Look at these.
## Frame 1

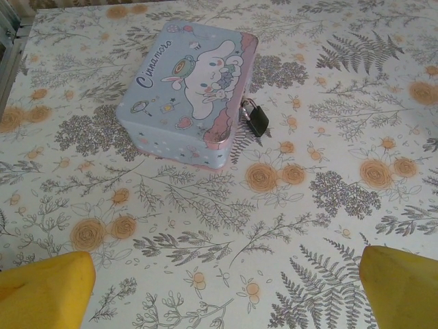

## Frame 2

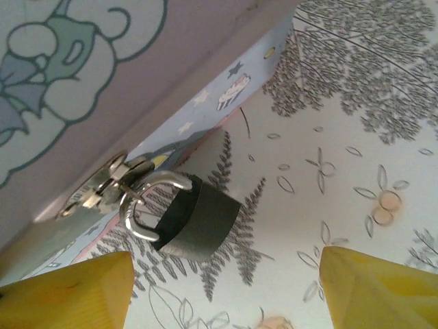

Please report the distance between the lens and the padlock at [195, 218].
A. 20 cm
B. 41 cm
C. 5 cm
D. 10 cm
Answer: D
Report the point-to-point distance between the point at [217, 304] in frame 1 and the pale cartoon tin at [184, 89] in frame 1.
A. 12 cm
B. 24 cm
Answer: B
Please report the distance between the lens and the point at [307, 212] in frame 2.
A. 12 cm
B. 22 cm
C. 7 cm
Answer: A
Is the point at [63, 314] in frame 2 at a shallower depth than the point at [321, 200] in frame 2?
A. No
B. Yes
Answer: B
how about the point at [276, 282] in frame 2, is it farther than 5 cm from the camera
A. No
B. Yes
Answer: B
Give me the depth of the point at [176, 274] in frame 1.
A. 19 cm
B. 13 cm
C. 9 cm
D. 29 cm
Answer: D
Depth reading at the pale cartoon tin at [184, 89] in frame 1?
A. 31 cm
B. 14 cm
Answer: A
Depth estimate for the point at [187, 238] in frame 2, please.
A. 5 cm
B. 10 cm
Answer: B
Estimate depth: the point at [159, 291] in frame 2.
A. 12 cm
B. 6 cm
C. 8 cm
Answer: A
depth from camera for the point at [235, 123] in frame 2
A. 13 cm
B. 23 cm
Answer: A
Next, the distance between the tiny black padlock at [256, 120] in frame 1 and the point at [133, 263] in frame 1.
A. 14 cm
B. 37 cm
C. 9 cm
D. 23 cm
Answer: D
